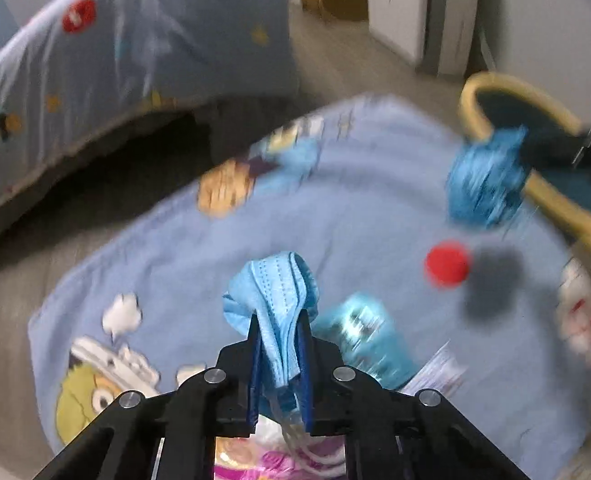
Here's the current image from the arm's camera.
I'm trying to tell which is farther from the camera, the point at x=166, y=155 or the pink wrapper at x=276, y=470.
A. the pink wrapper at x=276, y=470 B. the point at x=166, y=155
B

I'm trying to tell which is farther from the camera, the point at x=240, y=242 or the bin at x=475, y=89.
A. the point at x=240, y=242 B. the bin at x=475, y=89
B

I'm trying to tell which is farther from the camera, the point at x=111, y=369 or the point at x=267, y=306.
A. the point at x=111, y=369 B. the point at x=267, y=306
A

I'm trying to tell which is farther from the camera, the point at x=266, y=371 or the light blue face mask at x=276, y=280.
A. the light blue face mask at x=276, y=280 B. the point at x=266, y=371
A

